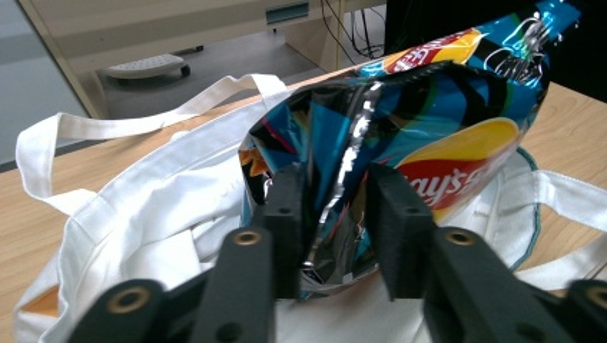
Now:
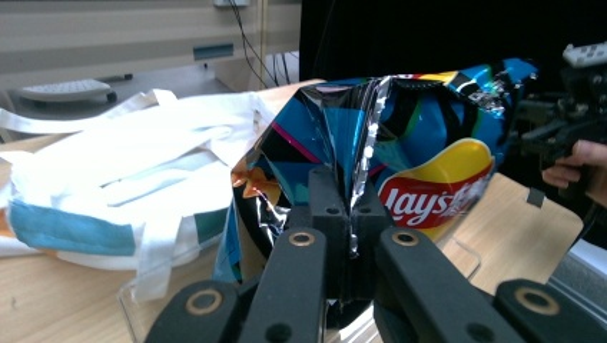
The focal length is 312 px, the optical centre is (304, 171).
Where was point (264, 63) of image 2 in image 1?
[342, 23]
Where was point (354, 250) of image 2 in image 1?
moved
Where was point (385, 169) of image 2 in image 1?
moved
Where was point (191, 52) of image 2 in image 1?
[263, 15]
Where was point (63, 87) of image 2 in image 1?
[141, 64]
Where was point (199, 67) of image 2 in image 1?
[268, 33]
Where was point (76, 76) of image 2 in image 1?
[152, 52]
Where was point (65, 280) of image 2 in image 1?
out of view
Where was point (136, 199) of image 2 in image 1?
hidden
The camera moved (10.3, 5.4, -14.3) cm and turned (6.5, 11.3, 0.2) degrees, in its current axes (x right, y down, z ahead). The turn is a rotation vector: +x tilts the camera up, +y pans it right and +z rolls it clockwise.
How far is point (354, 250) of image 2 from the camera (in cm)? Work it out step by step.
Match in image 1: it moved, so can't triangulate
Depth by eye ≈ 8.4 cm
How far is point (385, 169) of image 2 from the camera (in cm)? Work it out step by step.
Match in image 1: it moved, so can't triangulate
Depth by eye ≈ 11.9 cm
